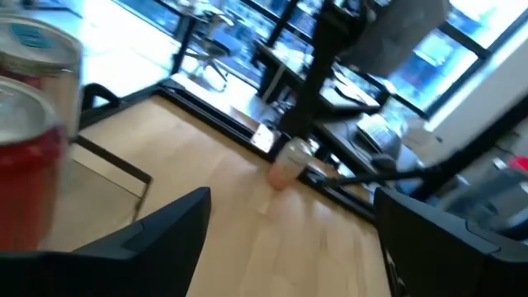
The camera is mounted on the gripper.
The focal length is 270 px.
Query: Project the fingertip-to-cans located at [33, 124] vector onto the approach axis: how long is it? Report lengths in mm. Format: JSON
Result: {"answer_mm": 30}
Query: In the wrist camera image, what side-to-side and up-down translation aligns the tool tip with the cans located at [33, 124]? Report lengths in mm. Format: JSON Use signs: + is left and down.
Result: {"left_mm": 125, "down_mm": -23}
